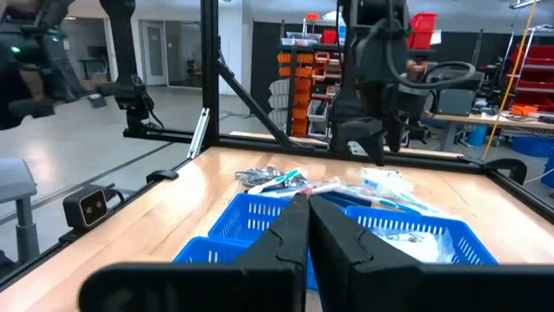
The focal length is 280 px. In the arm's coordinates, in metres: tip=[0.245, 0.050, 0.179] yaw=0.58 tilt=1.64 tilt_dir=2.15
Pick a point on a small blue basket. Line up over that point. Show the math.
Small blue basket: at (372, 217)
Where the gripper would land: below the picture
Gap right in the picture ≈ 0.123 m
Gap up in the picture ≈ 0.237 m
Picture right, in the arm's axes = (cos(yaw), sin(yaw)) = (cos(0.58), sin(0.58)) = (0.836, 0.548)
Picture up, in the arm's axes = (-sin(yaw), cos(yaw)) = (-0.548, 0.836)
Move = gap right × picture right + gap up × picture up = 0.123 × (0.836, 0.548) + 0.237 × (-0.548, 0.836) = (-0.027, 0.266) m
Goal = tip + move = (0.245, 0.050) + (-0.027, 0.266) = (0.218, 0.316) m
Length of the move = √((-0.027)² + 0.266²) = 0.267 m
Lined up before moving (within 0.02 m)? 0.267 ≥ 0.02, so no
